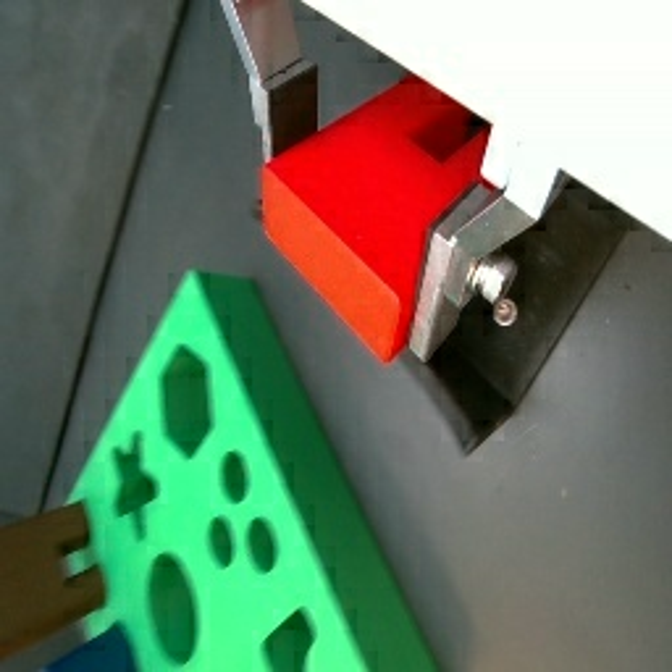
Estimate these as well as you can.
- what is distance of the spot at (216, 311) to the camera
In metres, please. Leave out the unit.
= 0.245
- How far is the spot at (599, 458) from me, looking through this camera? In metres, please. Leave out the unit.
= 0.176
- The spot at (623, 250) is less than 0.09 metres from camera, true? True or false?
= false
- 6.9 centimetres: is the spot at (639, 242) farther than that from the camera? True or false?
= true
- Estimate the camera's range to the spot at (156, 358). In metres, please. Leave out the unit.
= 0.269
